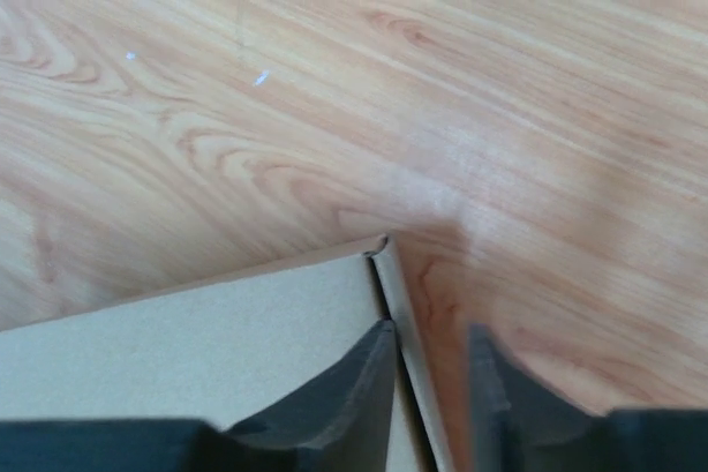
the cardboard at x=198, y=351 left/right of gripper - left
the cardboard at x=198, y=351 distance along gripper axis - 0.5 inches
